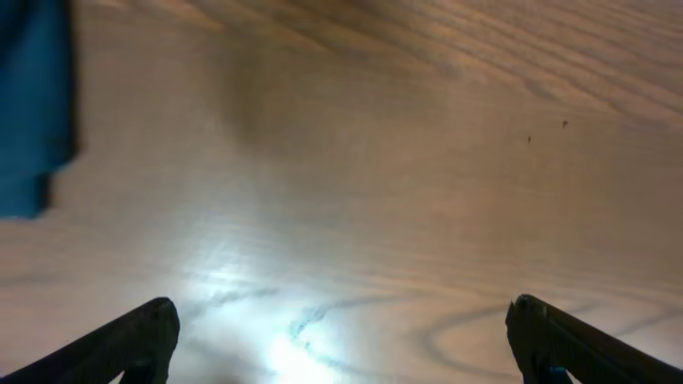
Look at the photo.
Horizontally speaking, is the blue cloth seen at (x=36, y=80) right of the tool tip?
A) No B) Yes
A)
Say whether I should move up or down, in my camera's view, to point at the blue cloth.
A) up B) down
A)
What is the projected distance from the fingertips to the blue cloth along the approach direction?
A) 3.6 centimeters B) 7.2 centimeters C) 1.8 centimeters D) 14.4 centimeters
D)
